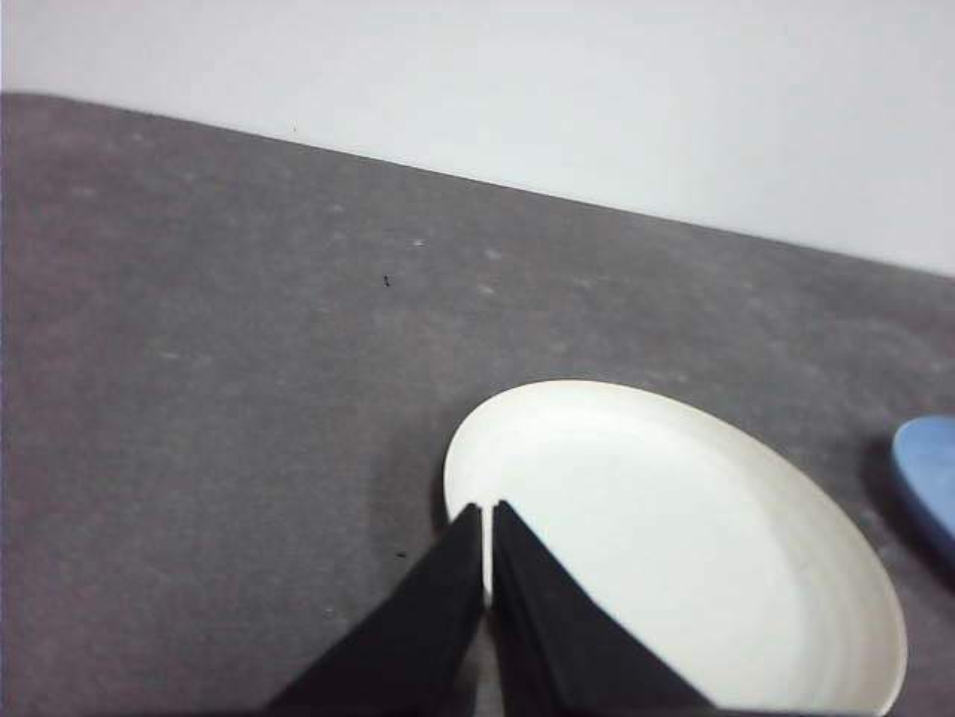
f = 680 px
left or right to line up w/ the blue plate at pixel column 922, row 444?
To line up with the blue plate at pixel column 922, row 444, the gripper must shift right.

Move the end effector until it points at the white plate at pixel column 714, row 551 — how far in each direction, sideways and vertical? No need to be exact.
In its own frame, the gripper should go toward the white plate at pixel column 714, row 551 by 10 cm right and 13 cm down.

If the gripper moves 40 cm in the direction it points, is it still short of the blue plate at pixel column 922, row 444, or not? (Y/N)
N

